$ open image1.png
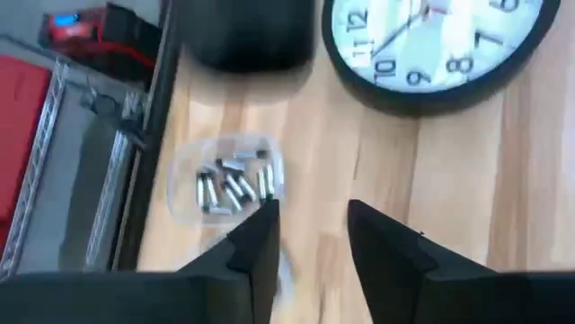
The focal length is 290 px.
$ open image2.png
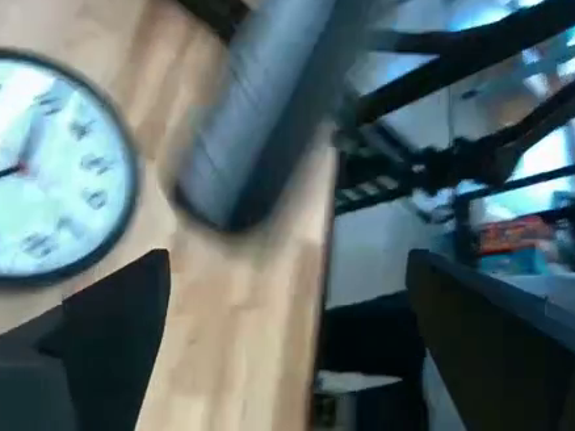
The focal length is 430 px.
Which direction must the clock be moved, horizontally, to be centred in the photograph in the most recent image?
right
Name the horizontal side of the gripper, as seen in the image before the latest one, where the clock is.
right
